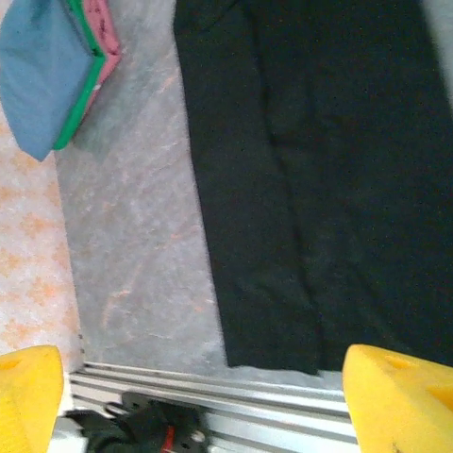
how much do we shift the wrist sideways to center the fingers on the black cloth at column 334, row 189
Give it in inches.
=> right by 4.7 inches
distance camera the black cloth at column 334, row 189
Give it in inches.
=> 13.0 inches
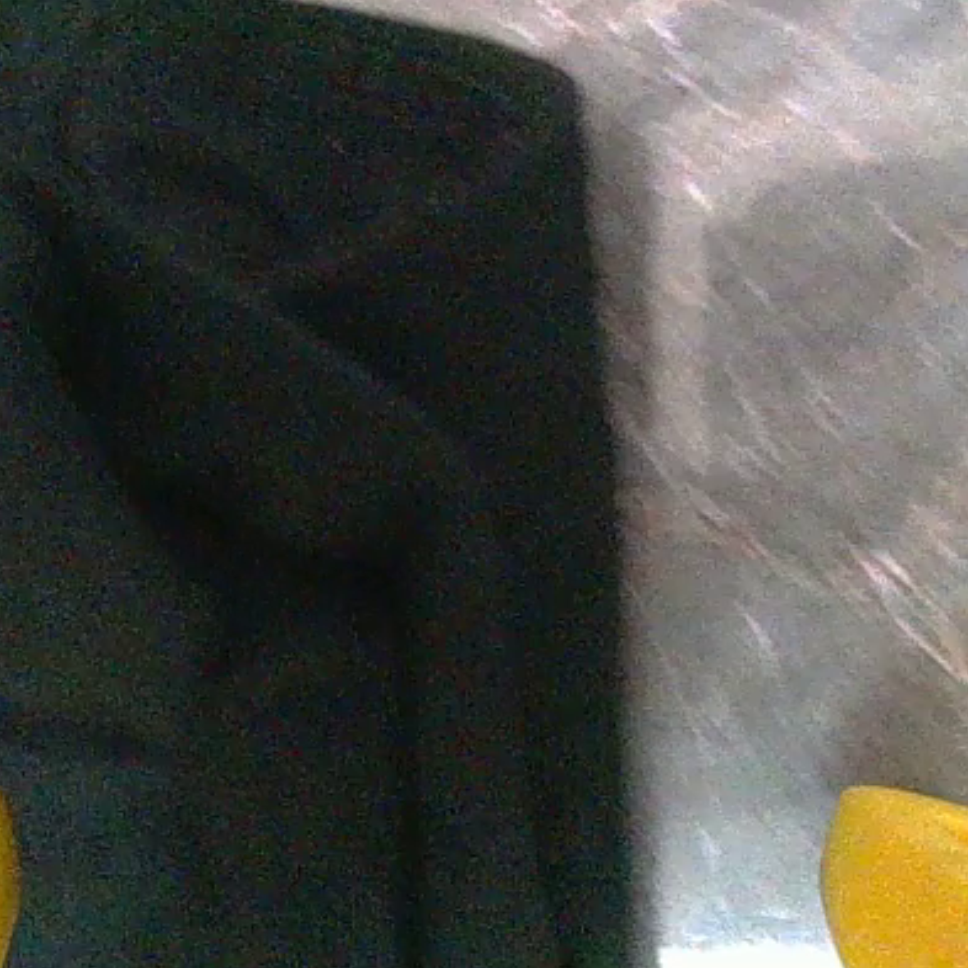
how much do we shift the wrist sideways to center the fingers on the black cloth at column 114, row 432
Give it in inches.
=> left by 1.5 inches
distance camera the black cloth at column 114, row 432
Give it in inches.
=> 4.7 inches
